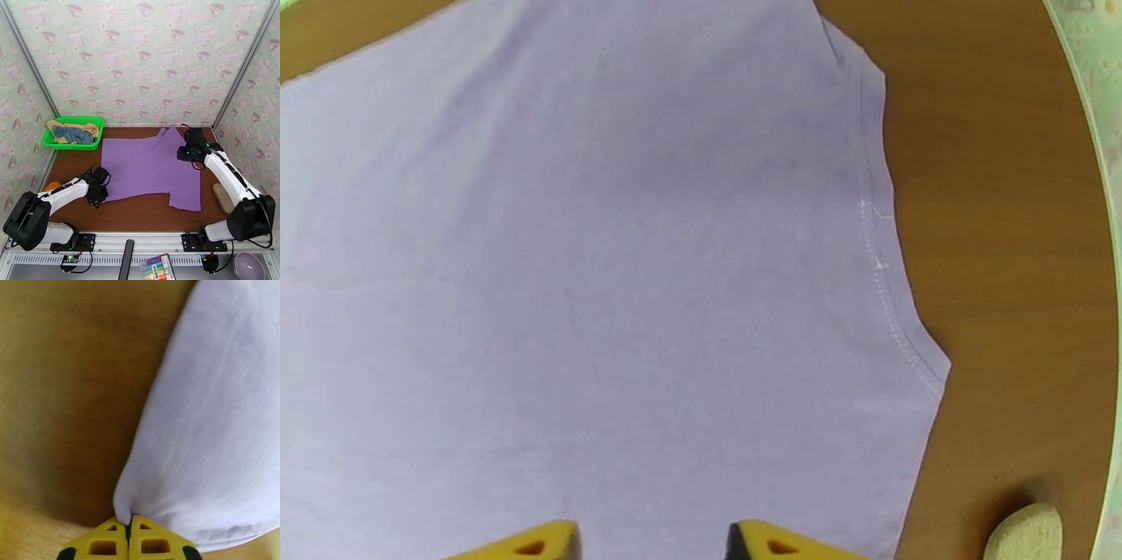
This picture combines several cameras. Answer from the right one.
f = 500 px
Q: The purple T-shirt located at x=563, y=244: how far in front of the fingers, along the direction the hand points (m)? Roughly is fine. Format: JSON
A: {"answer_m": 0.19}
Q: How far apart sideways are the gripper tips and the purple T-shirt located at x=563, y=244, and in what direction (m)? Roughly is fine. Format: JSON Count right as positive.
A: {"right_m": -0.06}
